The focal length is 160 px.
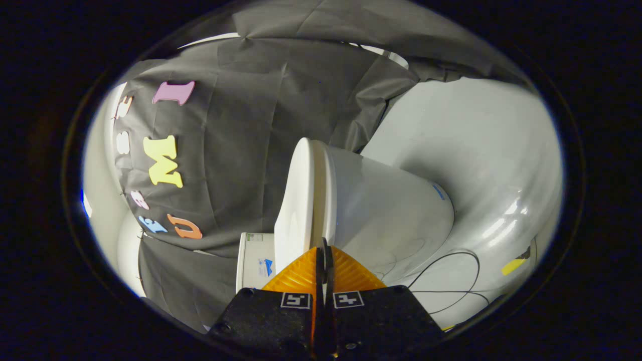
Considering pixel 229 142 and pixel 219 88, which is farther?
pixel 229 142

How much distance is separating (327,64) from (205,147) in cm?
83.5

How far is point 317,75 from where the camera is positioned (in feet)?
2.076

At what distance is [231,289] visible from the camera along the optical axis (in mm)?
911

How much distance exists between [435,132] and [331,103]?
56.2cm

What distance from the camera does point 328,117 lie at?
0.836 m

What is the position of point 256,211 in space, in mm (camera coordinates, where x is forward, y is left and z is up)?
(1101, 514, -243)

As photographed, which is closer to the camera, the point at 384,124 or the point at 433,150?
the point at 433,150

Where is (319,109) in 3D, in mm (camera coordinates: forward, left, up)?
(788, 32, 454)

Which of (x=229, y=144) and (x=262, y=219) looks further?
(x=262, y=219)

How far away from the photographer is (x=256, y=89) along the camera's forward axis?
2.086ft

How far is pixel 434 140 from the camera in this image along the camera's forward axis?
0.451 metres

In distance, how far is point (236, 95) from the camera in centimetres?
62.1

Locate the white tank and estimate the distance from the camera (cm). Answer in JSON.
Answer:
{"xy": [254, 260], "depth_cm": 47.6}

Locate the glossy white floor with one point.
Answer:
(476, 150)

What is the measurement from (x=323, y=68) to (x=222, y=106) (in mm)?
563

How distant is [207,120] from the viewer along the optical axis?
64.0cm

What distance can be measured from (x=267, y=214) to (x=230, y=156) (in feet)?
1.873

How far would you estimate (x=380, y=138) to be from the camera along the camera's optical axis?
818 mm
